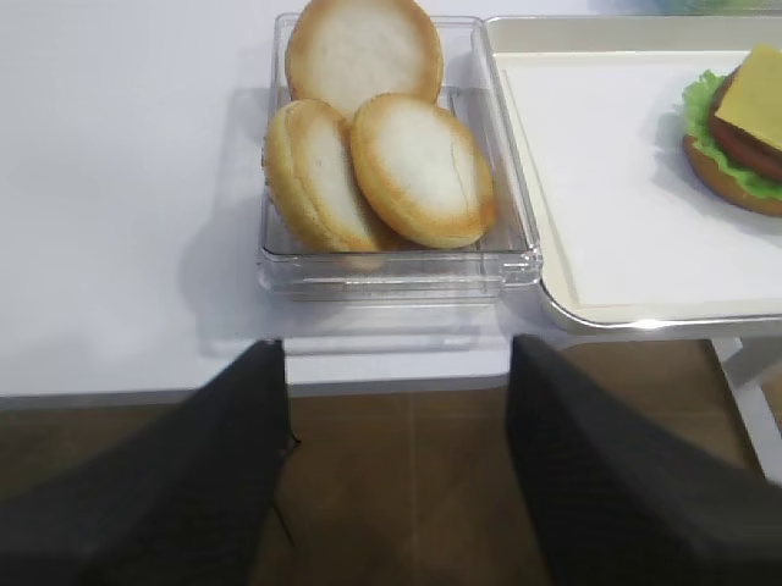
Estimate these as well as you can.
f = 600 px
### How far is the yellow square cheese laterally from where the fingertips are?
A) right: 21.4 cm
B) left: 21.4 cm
A)

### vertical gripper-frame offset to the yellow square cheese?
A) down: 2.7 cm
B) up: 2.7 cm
B)

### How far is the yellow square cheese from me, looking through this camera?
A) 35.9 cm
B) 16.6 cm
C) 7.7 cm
A)

